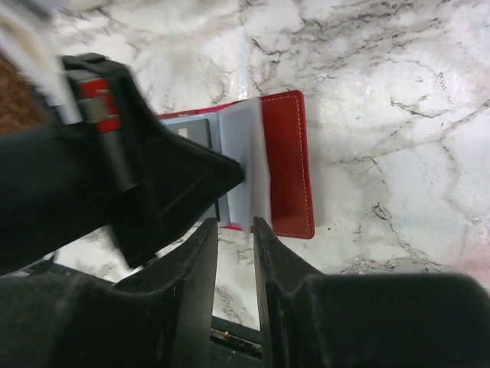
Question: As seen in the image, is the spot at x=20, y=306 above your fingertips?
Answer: No.

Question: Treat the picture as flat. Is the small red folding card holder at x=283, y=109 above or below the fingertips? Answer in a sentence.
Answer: In the picture, the small red folding card holder at x=283, y=109 is above the fingertips.

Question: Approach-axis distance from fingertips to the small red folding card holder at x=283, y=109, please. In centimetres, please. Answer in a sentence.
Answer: The small red folding card holder at x=283, y=109 lies ahead of the gripper tips, along the gripper axis, by 10.0 cm.

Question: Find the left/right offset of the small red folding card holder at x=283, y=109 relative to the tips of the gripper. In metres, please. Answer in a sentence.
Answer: To be in line with the small red folding card holder at x=283, y=109, the fingertips should slide 0.033 m right.

